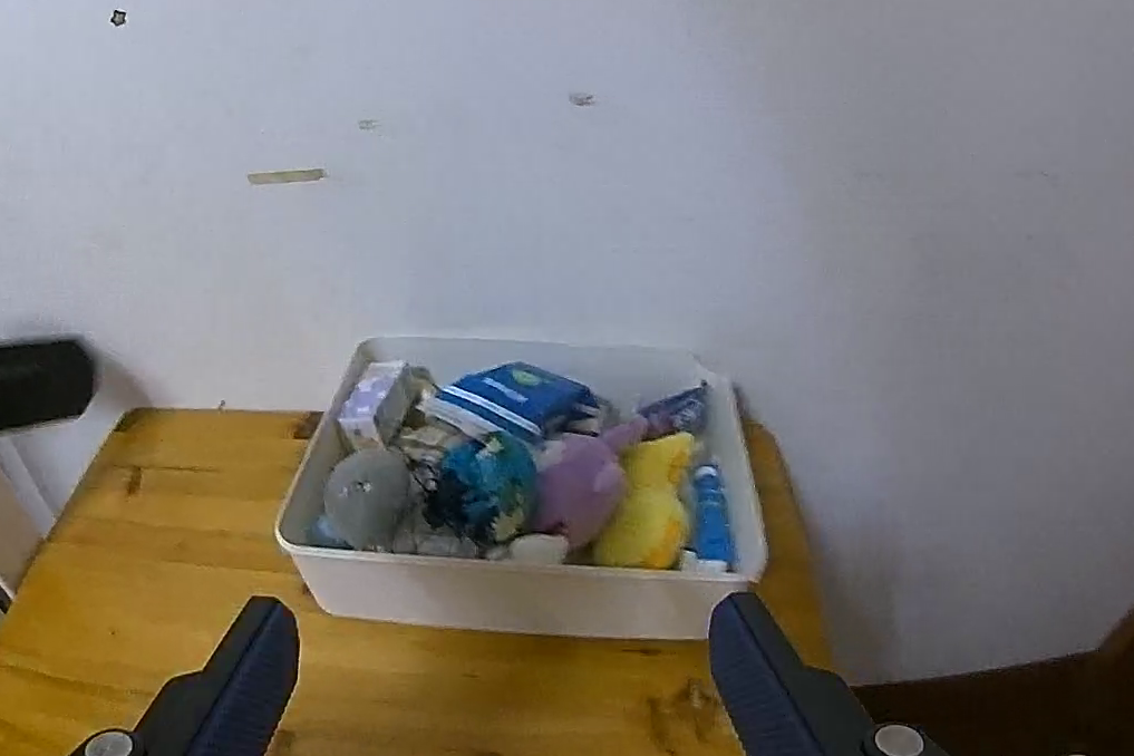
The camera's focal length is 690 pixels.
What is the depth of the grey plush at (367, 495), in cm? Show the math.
Real size ≈ 5.8 cm
Edge pixels: (367, 451), (367, 549)
Size in the image = 549 - 451 = 98 px
Distance = focal length × real size / size in the image = 690 × 5.8 / 98 = 40.8 cm
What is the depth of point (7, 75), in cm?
38.8
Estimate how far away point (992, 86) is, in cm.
33.6
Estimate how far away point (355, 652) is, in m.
0.393
